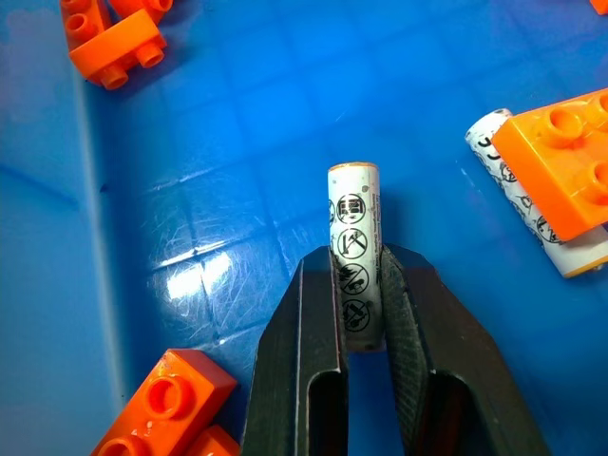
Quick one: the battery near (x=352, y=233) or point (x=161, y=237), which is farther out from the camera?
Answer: Point (x=161, y=237).
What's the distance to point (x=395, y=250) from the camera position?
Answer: Roughly 9.1 cm from the viewpoint.
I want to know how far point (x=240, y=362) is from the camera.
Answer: 10.9 cm.
